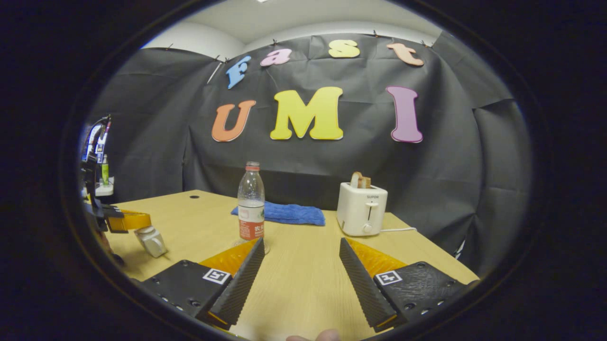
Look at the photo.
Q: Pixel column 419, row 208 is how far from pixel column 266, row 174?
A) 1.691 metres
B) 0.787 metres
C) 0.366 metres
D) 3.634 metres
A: B
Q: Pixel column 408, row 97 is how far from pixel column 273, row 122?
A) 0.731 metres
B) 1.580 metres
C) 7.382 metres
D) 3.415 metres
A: A
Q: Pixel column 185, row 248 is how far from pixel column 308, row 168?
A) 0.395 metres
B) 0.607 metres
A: B
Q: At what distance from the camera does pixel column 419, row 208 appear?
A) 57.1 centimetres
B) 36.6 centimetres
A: A
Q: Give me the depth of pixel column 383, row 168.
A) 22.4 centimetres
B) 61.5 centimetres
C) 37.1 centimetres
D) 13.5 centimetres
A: B
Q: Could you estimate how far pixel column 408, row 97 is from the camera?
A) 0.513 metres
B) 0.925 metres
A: A
